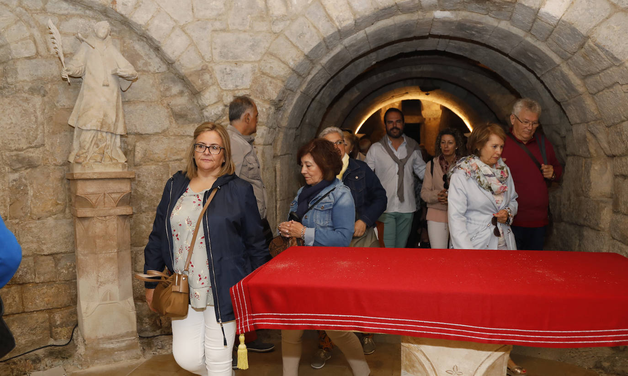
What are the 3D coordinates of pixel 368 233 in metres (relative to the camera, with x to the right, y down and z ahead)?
(0.36, 0.30, 3.18)

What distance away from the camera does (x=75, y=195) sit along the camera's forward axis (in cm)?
347

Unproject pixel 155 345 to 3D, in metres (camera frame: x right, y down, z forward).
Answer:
(-1.22, 1.21, 3.66)

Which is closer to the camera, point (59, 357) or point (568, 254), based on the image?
point (568, 254)

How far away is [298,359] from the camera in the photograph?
8.36 ft

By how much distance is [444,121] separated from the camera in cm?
1499

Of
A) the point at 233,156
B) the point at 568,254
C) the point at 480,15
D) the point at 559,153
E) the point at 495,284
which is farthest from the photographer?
the point at 559,153

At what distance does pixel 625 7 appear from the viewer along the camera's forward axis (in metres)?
3.18

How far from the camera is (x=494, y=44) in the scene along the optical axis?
4145mm

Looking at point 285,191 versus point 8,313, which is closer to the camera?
point 8,313

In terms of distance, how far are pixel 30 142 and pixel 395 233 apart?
3077 mm

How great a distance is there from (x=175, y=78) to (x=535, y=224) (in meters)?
3.03

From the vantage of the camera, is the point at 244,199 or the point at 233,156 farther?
the point at 233,156

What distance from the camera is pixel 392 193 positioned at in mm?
4262

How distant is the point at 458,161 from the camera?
2.86 metres

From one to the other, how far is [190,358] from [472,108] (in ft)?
24.6

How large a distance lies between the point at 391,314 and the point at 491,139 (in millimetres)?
1471

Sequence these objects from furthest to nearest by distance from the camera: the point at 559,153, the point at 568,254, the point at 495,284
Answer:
the point at 559,153 > the point at 568,254 > the point at 495,284

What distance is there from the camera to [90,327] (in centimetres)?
346

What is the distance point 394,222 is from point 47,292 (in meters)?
2.92

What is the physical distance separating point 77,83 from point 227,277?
238 centimetres

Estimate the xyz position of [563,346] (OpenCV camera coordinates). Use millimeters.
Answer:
(856, 544, 1633)

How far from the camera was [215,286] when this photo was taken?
2.20m
